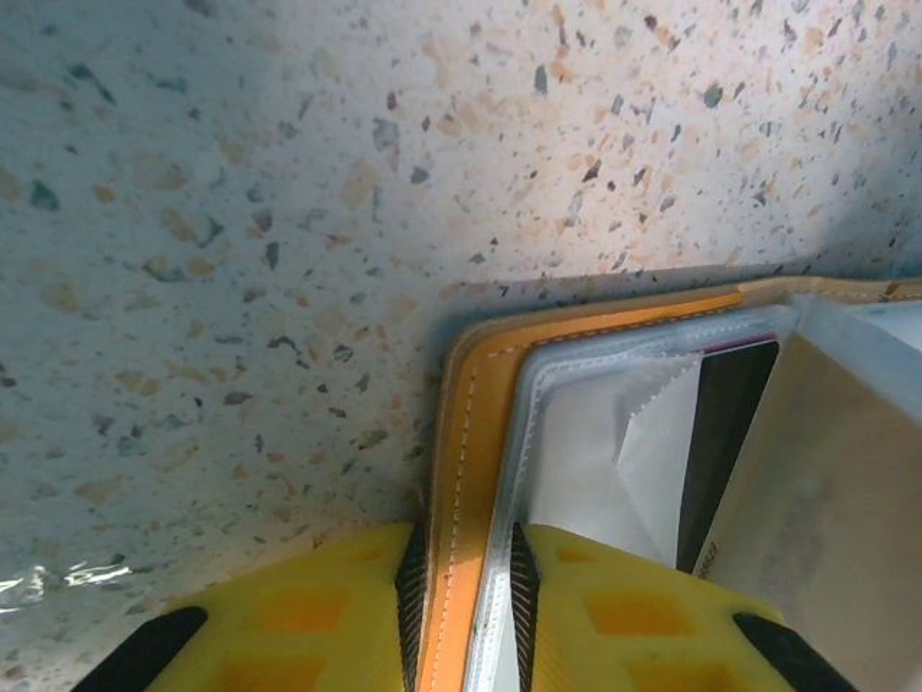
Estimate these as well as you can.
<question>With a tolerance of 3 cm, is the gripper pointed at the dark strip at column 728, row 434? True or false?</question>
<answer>False.</answer>
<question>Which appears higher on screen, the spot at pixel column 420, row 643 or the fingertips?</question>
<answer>The fingertips.</answer>
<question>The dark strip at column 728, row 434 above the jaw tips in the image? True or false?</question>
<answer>True.</answer>
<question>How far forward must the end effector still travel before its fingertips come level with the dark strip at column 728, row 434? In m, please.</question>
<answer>Approximately 0.019 m.</answer>
